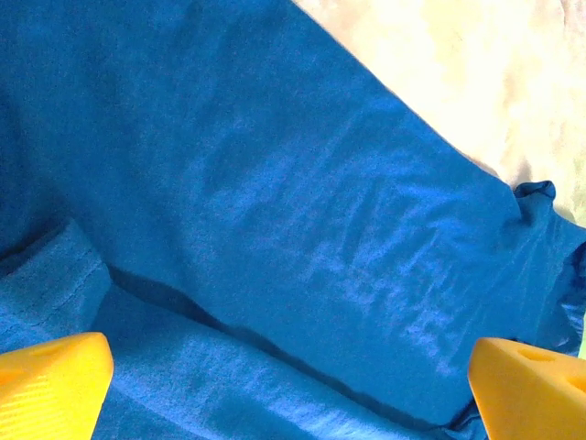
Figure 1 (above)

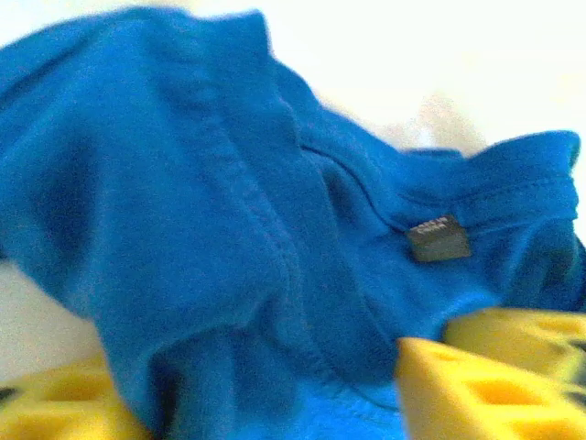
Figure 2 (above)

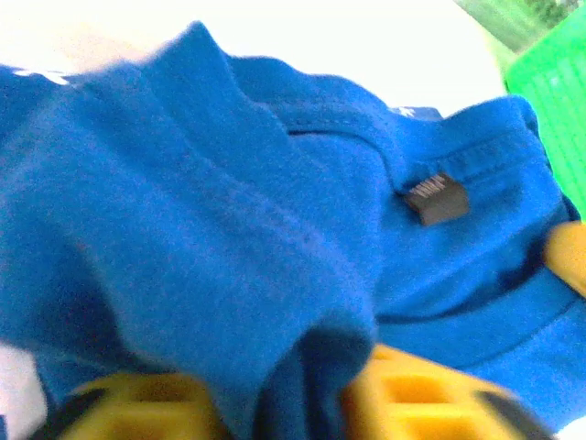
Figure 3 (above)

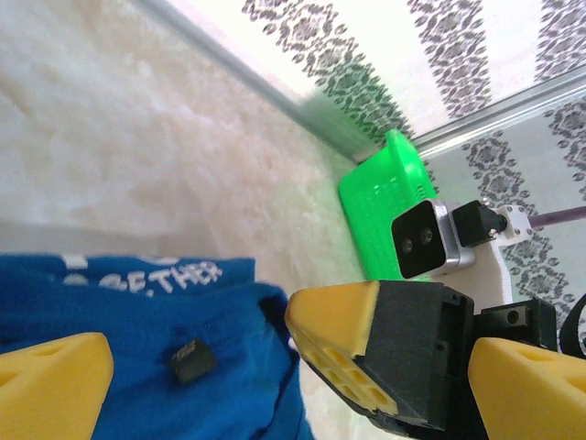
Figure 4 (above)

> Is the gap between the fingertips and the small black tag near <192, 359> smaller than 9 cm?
yes
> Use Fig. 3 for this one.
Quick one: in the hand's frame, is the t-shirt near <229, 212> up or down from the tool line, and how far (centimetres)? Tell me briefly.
4 cm up in the wrist view.
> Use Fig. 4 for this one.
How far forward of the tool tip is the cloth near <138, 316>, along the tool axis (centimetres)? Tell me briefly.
Approx. 4 cm.
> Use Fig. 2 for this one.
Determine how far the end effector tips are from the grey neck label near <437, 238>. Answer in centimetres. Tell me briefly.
6 cm from the fingertips.
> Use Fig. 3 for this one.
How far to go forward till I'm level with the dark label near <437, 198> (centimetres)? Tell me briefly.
Roughly 4 cm.
